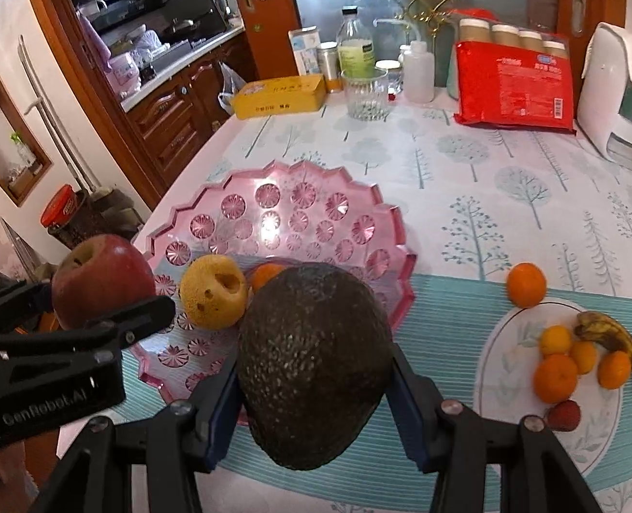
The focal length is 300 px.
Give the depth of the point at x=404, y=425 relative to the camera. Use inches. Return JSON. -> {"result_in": 3.2}
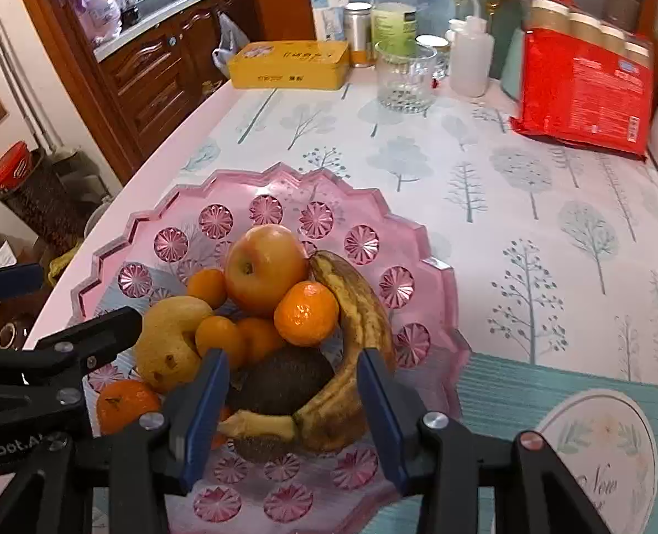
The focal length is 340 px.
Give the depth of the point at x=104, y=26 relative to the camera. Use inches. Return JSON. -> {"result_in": 30.9}
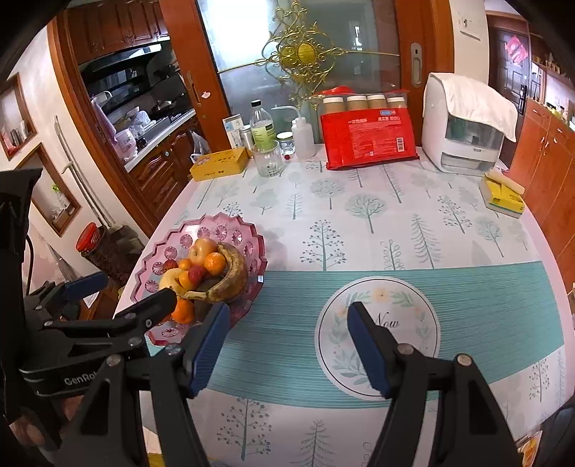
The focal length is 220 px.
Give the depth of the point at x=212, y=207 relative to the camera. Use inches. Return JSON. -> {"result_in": 22.0}
